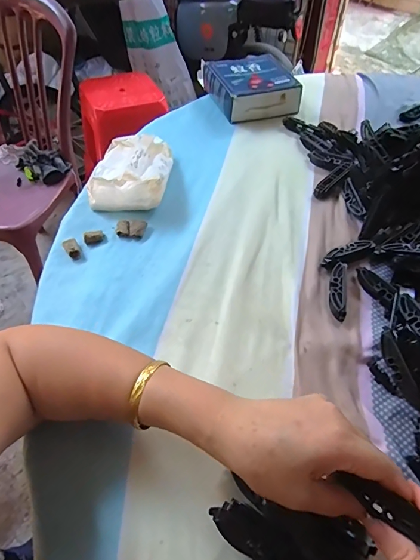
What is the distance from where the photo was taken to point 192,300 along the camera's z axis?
42.6cm

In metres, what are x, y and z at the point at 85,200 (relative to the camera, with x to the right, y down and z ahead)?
(-0.176, -0.112, 0.533)

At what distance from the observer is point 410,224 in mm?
485

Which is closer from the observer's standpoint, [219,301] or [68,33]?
[219,301]

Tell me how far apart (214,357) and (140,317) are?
0.094m

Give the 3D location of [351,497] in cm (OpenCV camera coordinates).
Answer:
(9.1, 14.0, 24.3)

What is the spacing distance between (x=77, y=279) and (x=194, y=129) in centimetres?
36.5

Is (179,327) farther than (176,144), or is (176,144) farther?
(176,144)

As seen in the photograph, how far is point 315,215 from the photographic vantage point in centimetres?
53.1

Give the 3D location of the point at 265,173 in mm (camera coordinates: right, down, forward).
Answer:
(85, -165, 582)

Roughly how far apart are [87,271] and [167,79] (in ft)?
6.696

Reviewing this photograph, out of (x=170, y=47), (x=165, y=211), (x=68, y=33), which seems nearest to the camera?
(x=165, y=211)

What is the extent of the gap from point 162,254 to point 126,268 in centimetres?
4.8

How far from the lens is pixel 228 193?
1.792ft

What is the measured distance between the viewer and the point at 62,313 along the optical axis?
1.376ft

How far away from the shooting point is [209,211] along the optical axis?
1.705 feet

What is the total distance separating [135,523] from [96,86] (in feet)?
5.319

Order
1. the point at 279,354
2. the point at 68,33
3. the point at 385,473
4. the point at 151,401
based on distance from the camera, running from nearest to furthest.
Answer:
the point at 385,473 < the point at 151,401 < the point at 279,354 < the point at 68,33

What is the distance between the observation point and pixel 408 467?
318 mm

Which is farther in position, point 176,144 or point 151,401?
point 176,144

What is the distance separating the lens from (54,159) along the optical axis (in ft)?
4.002

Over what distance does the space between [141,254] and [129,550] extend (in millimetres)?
303

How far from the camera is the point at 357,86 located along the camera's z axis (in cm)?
80.3
